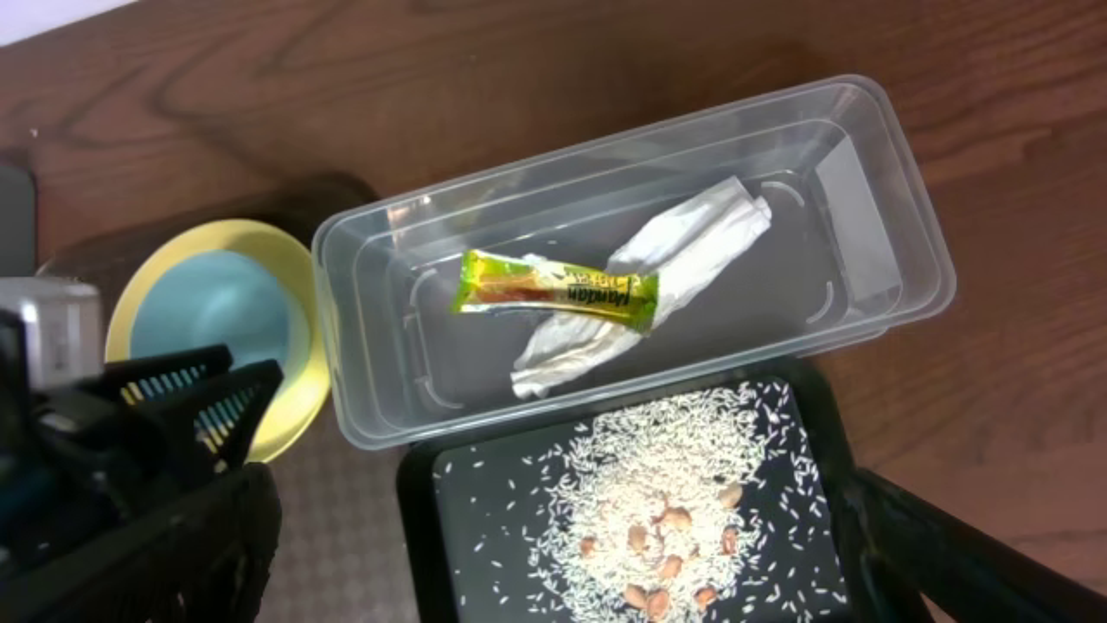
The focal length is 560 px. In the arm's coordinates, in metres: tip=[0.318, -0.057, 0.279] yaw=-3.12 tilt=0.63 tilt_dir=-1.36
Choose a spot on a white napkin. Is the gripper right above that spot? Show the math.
White napkin: at (694, 239)
Spot straight below the gripper: (610, 444)
Gap right in the picture ≈ 0.057 m
Gap up in the picture ≈ 0.131 m
Picture right, in the arm's axes = (cos(yaw), sin(yaw)) = (cos(-3.12), sin(-3.12)) = (-1.000, -0.022)
Picture up, in the arm's axes = (-sin(yaw), cos(yaw)) = (0.022, -1.000)
Move = gap right × picture right + gap up × picture up = 0.057 × (-1.000, -0.022) + 0.131 × (0.022, -1.000) = (-0.054, -0.132) m
Goal = tip + move = (0.318, -0.057) + (-0.054, -0.132) = (0.264, -0.189) m
Length of the move = √((-0.054)² + (-0.132)²) = 0.143 m
Lined up (within 0.02 m)? 0.143 ≥ 0.02, so no
